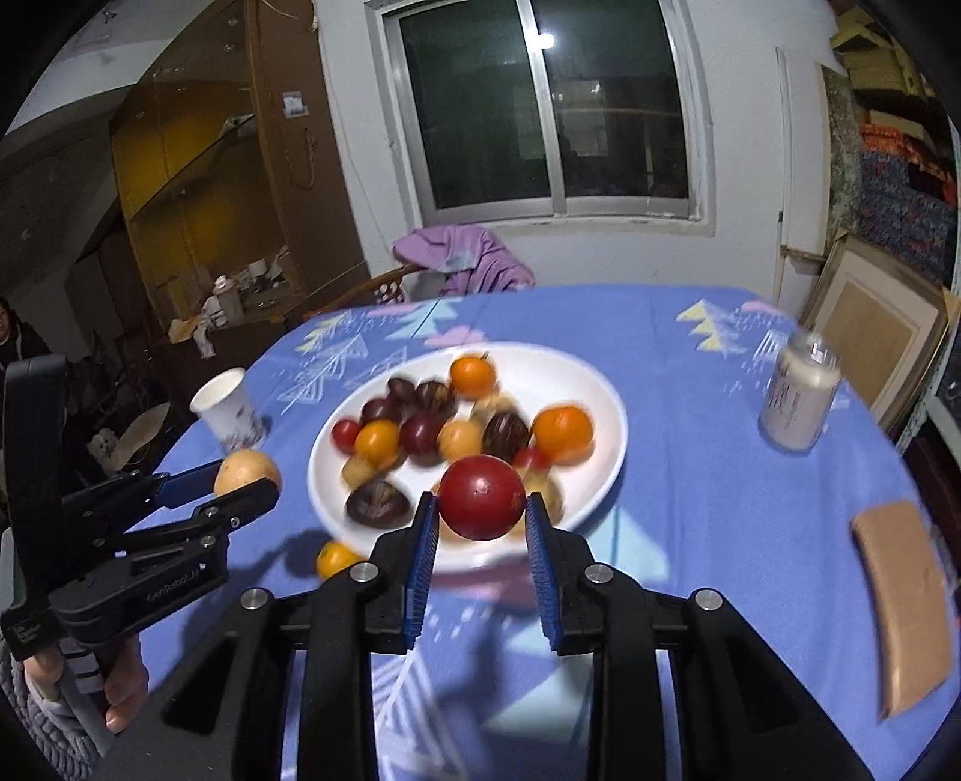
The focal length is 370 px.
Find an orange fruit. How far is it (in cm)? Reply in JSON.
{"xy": [562, 429], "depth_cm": 25.4}
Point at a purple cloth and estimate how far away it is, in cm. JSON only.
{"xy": [472, 256], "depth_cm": 103.4}
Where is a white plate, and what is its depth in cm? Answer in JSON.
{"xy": [535, 375], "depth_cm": 35.9}
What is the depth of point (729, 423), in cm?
28.4
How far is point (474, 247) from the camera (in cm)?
102.8
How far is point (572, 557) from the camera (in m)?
0.09
